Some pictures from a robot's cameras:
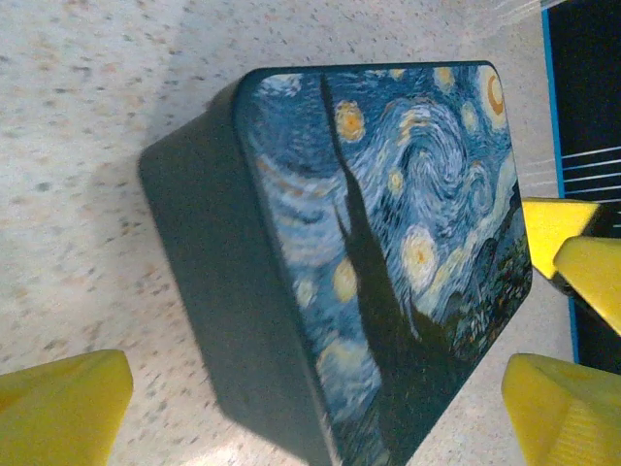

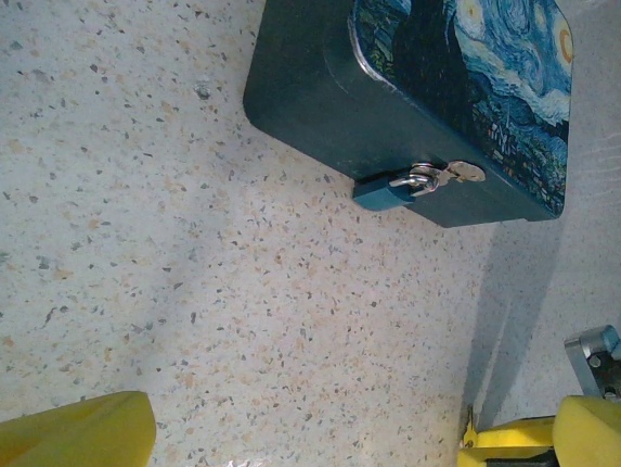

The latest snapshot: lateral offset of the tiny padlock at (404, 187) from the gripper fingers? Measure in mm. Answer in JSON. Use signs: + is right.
{"right_mm": 25}
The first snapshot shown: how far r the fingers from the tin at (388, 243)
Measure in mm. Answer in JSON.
{"estimate_mm": 49}
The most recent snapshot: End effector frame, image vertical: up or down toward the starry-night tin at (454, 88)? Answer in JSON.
{"estimate": "up"}
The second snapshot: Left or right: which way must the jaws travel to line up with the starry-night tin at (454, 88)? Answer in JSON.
{"estimate": "right"}
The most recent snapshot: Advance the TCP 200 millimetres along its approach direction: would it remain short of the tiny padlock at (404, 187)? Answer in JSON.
{"estimate": false}
